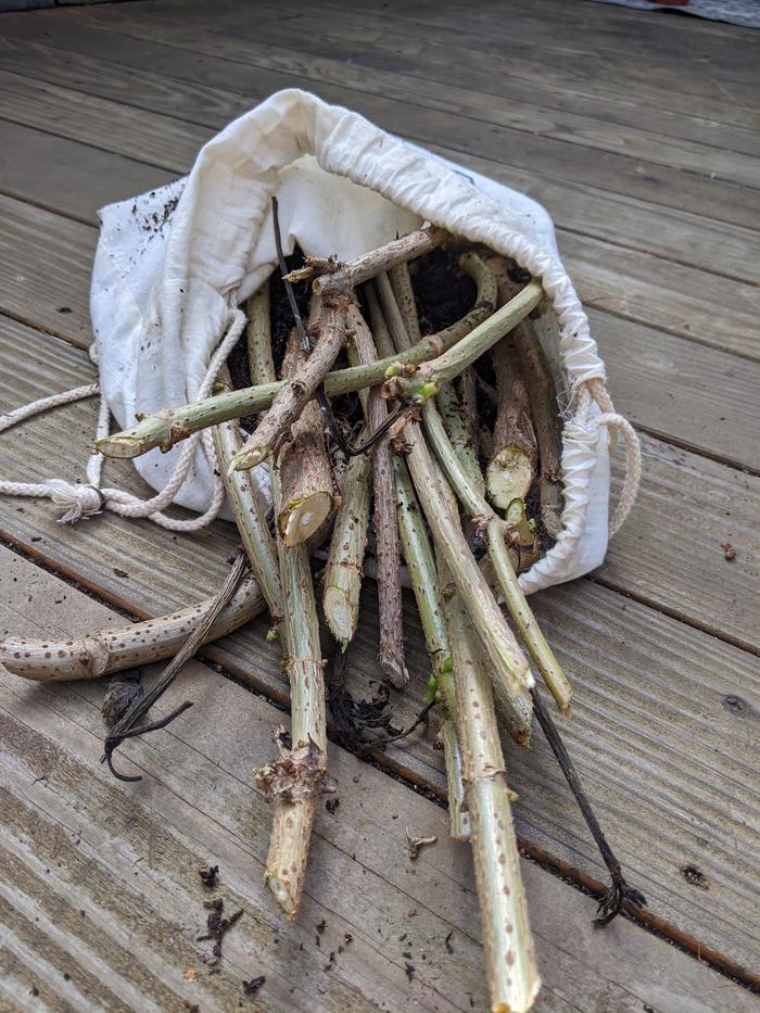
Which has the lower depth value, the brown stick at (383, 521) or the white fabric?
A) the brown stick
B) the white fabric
A

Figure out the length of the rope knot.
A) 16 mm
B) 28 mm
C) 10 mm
B

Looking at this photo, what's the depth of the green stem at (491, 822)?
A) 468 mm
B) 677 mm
A

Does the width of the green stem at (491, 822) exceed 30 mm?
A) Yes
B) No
B

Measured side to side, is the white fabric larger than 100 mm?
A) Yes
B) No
A

